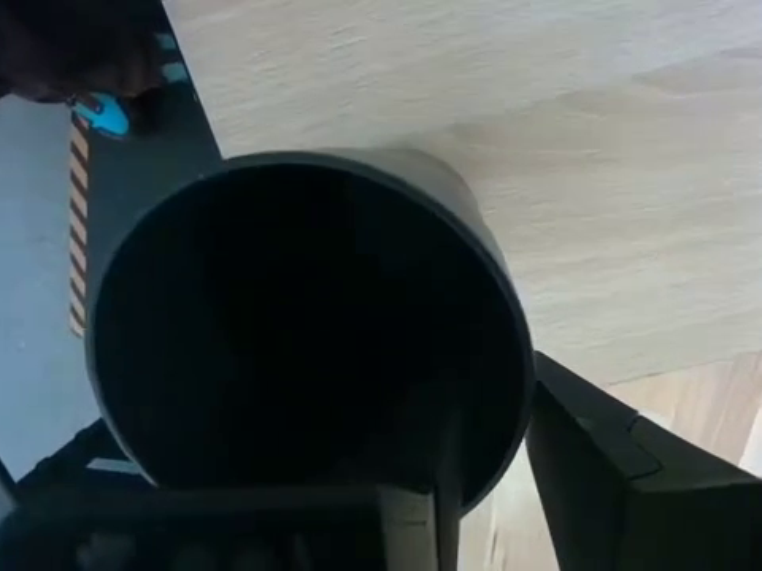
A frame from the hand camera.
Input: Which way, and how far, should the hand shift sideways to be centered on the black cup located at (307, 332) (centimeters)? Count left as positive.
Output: +6
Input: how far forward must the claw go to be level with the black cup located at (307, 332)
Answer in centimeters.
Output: 4
